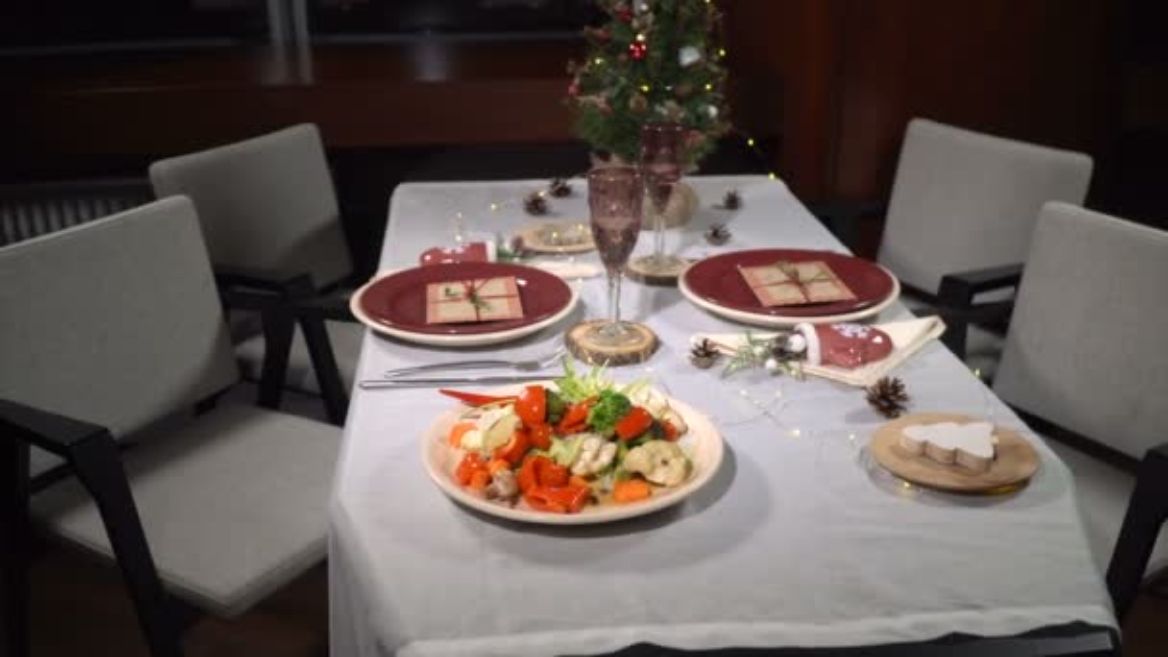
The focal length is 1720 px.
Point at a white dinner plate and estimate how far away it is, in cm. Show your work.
Location: (592, 513)
Endpoints: (427, 471), (715, 471)
Apparent size = 715 - 427 = 288 px
Physical size: about 28.0 cm
Distance = focal length * physical size / apparent size = 1720 * 28.0 / 288 = 167.2 cm
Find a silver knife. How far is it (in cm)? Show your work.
Location: (448, 381)
Endpoints: (358, 385), (554, 377)
Apparent size = sqrt((554 - 358)^2 + (385 - 377)^2) = 196 px
Physical size: about 21.3 cm
Distance = focal length * physical size / apparent size = 1720 * 21.3 / 196 = 186.9 cm
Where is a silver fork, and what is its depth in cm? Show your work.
Location: (481, 365)
Endpoints: (385, 375), (565, 352)
Apparent size = sqrt((565 - 385)^2 + (375 - 352)^2) = 181 px
Physical size: about 20.3 cm
Distance = focal length * physical size / apparent size = 1720 * 20.3 / 181 = 192.9 cm
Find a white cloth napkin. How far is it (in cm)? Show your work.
Location: (859, 375)
Endpoints: (692, 342), (944, 331)
Apparent size = sqrt((944 - 692)^2 + (342 - 331)^2) = 252 px
Physical size: about 28.8 cm
Distance = focal length * physical size / apparent size = 1720 * 28.8 / 252 = 196.6 cm
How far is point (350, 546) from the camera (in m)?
1.583
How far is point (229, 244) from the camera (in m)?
2.588
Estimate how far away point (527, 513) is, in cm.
156.4
